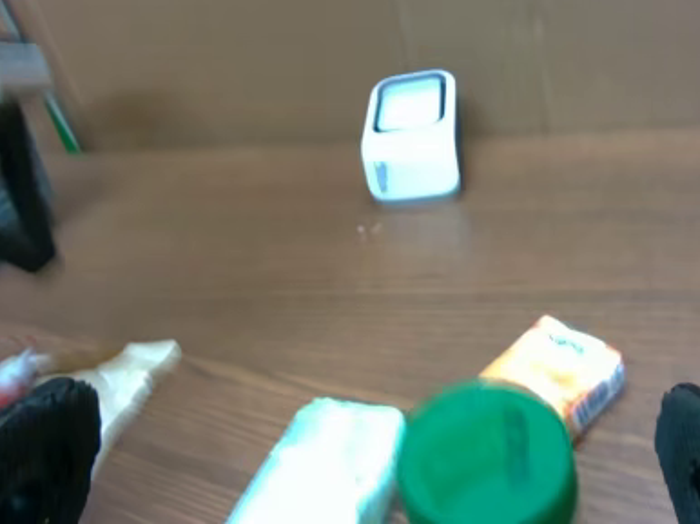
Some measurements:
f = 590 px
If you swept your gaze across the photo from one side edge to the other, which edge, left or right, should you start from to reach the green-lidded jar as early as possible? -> right
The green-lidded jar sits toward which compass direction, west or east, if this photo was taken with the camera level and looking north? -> east
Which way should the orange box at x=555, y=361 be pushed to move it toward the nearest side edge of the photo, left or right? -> right
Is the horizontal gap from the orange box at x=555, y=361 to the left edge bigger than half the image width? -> yes
